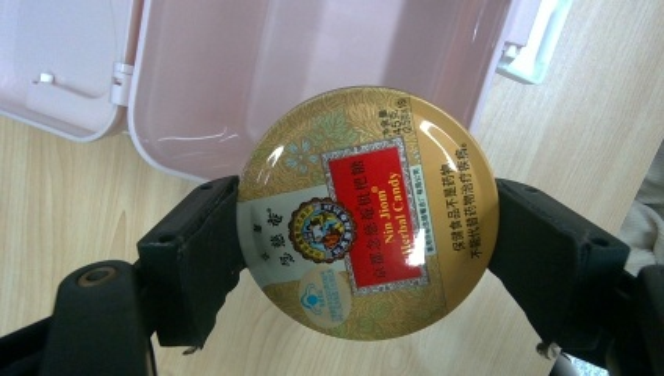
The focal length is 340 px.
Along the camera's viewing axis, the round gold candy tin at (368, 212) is 8.8 centimeters out.
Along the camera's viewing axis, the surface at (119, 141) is 30.4 centimeters out.
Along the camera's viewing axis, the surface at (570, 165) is 25.6 centimeters out.
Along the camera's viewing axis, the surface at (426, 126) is 8.4 centimeters out.
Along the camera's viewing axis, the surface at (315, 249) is 9.0 centimeters out.
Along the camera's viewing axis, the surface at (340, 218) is 8.9 centimeters out.
